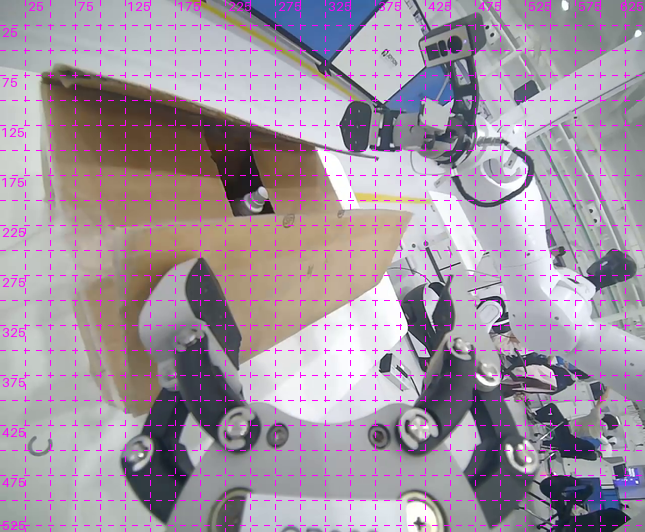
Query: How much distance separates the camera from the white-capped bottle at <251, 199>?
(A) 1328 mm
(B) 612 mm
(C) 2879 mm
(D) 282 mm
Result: D
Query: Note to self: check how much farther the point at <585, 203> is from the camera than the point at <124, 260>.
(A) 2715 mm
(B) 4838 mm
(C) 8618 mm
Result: B
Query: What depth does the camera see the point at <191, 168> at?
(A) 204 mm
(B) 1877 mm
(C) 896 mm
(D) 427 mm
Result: A
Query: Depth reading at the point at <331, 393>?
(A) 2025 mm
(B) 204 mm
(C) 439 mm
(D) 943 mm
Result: C
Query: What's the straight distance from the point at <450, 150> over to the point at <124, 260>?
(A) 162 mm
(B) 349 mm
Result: B
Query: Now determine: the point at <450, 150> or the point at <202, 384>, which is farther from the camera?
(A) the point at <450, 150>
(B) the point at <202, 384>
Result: A
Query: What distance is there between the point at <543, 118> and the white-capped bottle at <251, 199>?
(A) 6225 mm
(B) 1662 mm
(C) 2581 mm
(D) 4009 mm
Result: A
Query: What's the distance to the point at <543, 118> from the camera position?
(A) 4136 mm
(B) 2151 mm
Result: A
